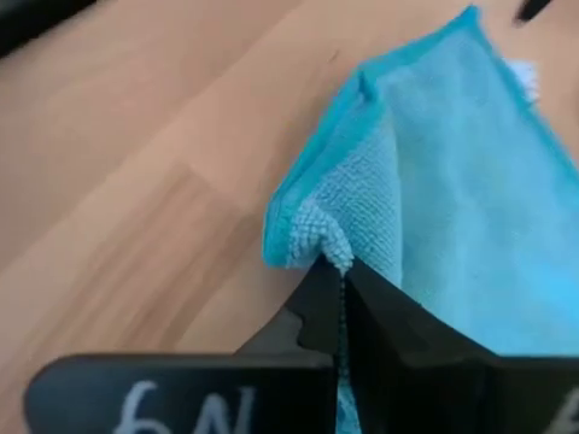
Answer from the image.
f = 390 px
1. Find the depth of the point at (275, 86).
Looks like 15.3cm.
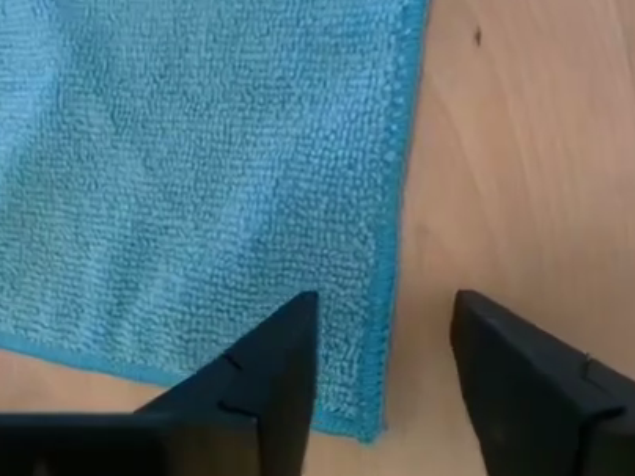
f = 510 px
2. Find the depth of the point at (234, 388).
Looks like 6.6cm.
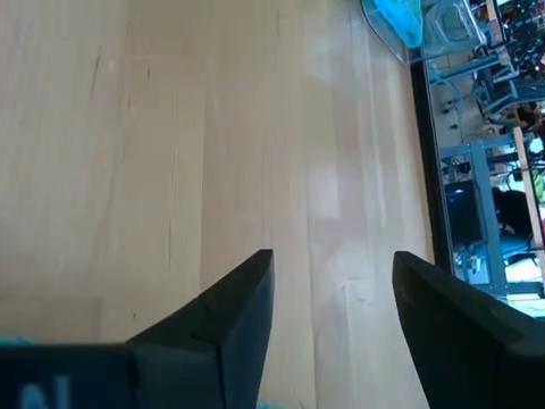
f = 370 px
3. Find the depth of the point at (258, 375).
Looks like 8.2cm.
